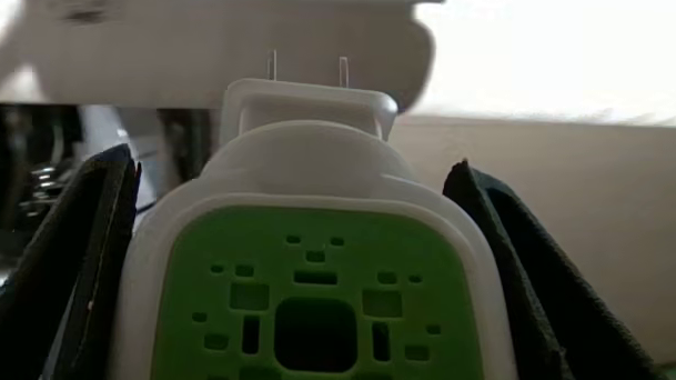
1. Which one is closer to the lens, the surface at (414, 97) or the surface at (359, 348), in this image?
surface at (359, 348)
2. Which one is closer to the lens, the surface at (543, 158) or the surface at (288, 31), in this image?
surface at (288, 31)
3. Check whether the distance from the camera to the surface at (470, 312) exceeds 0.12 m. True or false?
False
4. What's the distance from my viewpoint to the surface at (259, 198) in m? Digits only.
0.093
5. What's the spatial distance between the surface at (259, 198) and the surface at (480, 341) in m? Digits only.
0.032
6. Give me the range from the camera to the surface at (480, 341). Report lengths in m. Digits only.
0.086
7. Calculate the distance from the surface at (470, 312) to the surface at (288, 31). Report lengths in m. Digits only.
0.165
